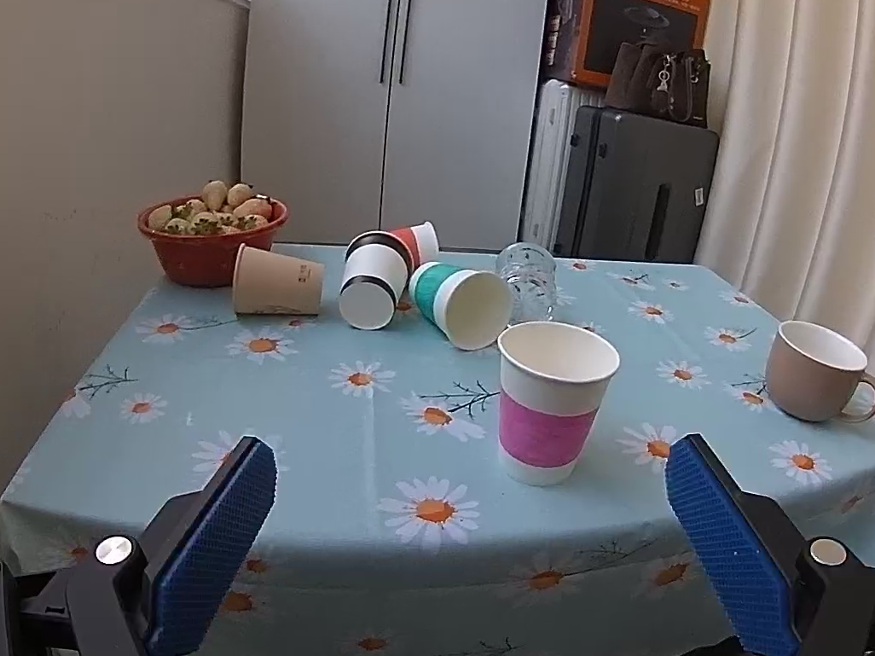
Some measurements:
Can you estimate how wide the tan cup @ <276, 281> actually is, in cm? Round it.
6 cm
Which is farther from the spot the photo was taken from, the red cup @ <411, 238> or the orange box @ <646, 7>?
the orange box
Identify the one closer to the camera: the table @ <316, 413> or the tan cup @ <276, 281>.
the table
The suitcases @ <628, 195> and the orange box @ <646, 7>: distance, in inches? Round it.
24 in
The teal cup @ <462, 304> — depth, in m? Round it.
0.47 m
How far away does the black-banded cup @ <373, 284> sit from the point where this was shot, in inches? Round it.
19 in
